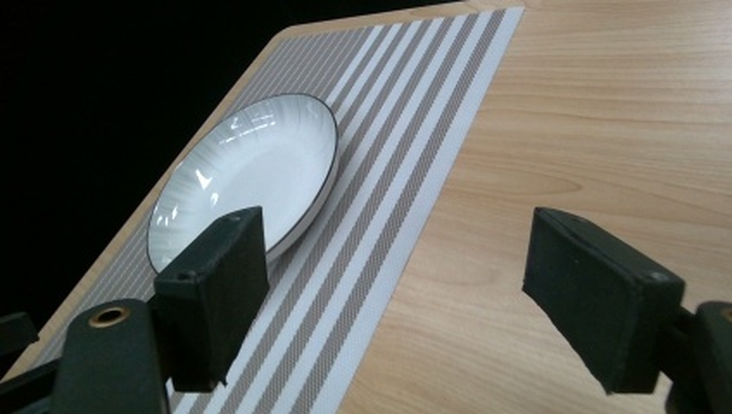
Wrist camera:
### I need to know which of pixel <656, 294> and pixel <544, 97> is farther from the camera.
Pixel <544, 97> is farther.

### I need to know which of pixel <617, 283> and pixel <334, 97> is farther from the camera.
Pixel <334, 97> is farther.

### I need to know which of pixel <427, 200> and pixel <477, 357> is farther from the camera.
Pixel <427, 200> is farther.

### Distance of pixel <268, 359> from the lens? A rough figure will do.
Maybe 226 millimetres.

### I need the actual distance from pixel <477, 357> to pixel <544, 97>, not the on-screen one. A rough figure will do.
I get 169 millimetres.

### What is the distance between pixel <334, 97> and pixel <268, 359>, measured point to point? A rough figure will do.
I get 233 millimetres.

